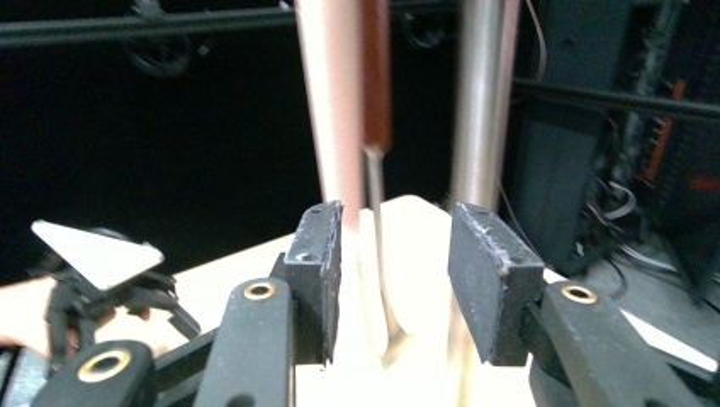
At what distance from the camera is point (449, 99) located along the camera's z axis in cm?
149.2

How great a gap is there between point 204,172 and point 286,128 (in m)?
0.282

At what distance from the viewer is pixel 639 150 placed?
154.3cm

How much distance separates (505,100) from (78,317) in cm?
39.6

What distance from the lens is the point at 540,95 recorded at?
121.1 centimetres

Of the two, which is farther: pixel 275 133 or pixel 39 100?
pixel 275 133

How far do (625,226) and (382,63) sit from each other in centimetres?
181.8

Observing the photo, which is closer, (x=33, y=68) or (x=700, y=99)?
(x=33, y=68)

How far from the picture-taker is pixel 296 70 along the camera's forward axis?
1125 mm

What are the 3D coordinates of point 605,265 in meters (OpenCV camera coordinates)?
(1.049, 0.265, 1.564)

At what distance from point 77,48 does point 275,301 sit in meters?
1.076

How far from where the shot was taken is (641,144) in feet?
5.061

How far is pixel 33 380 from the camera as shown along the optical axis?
15.62 inches

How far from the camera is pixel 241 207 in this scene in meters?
1.199

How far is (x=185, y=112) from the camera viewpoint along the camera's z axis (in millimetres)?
1016

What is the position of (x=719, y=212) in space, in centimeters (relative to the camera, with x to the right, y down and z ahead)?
(111.7, 2.9, 114.1)

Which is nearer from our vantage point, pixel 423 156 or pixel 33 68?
pixel 33 68

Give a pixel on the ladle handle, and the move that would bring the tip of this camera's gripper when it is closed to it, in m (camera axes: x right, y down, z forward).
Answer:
(335,111), offset (-0.020, -0.049, 0.055)
